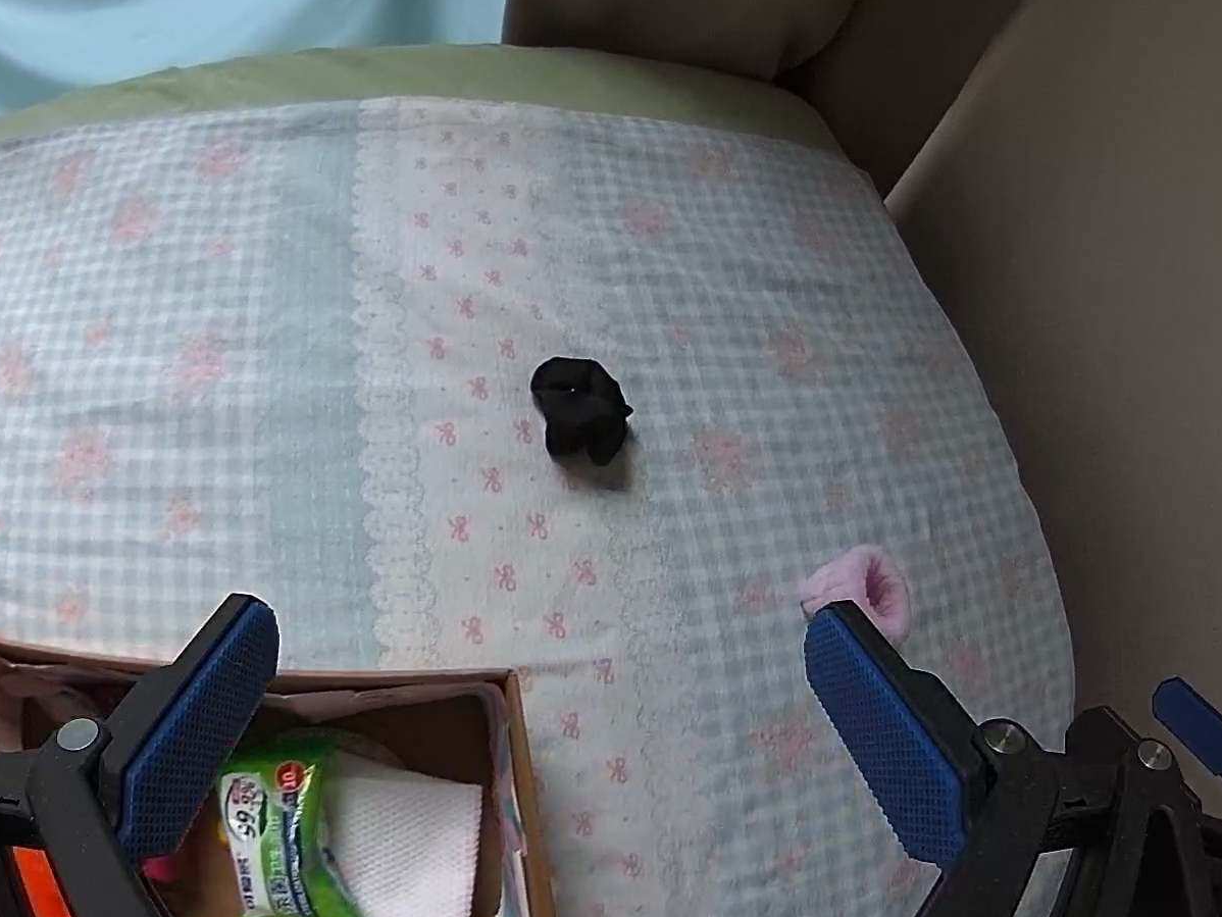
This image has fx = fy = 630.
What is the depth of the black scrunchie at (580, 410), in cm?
37.5
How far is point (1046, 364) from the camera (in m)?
0.55
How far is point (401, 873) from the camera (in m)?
0.26
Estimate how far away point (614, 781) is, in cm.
31.8
